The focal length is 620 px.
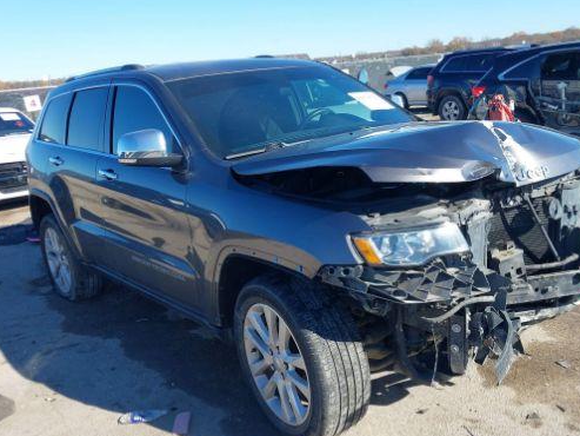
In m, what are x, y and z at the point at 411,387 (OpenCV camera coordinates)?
(0.71, 0.99, 3.61)

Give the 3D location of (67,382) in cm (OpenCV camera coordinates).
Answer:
(-149, 110, 415)

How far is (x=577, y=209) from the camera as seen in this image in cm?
348

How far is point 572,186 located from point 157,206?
242 centimetres

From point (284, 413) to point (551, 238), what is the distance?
1.74 meters

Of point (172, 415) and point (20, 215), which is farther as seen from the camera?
point (20, 215)

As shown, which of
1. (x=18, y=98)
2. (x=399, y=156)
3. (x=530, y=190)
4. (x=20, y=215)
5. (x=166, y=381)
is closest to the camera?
(x=399, y=156)

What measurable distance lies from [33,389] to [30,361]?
0.49 metres

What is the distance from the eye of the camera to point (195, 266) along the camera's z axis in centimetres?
358

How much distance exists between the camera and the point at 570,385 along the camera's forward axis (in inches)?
137

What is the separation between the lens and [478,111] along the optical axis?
1036cm

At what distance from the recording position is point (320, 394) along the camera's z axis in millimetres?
2844

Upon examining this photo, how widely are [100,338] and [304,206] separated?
2.65 metres

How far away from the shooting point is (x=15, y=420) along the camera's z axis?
3746 millimetres

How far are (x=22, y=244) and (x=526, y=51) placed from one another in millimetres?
8244

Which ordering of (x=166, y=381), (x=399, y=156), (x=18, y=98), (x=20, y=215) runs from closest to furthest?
(x=399, y=156), (x=166, y=381), (x=20, y=215), (x=18, y=98)

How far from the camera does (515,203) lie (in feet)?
10.5

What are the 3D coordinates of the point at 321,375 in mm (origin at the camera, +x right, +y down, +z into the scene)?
(145, 718, 2818)

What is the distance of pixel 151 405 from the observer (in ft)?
12.3

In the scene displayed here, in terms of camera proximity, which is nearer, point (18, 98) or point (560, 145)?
point (560, 145)

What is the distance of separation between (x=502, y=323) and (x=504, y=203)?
682 mm

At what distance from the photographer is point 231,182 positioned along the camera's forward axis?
3270 mm

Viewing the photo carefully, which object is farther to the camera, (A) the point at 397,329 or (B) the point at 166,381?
(B) the point at 166,381
